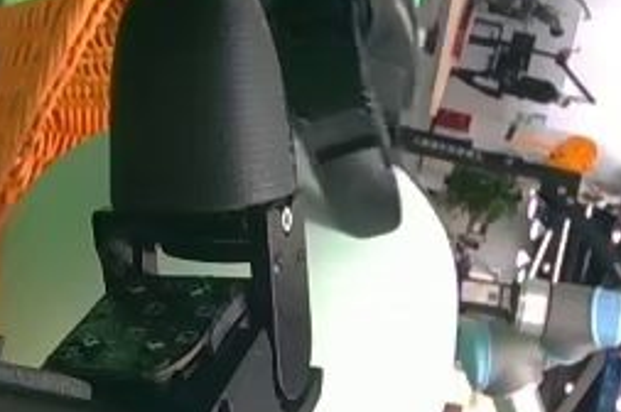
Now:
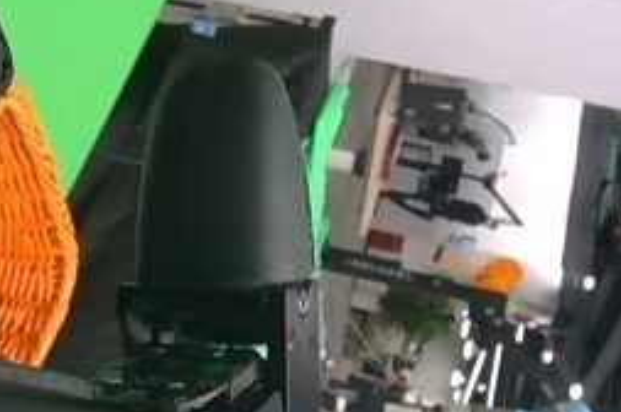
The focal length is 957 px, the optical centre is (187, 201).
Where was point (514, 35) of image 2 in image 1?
out of view
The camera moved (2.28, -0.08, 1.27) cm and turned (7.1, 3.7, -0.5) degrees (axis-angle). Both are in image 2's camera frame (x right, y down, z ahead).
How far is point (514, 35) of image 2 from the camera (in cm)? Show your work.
Same point in image 1: out of view, so can't triangulate
Depth: about 283.7 cm
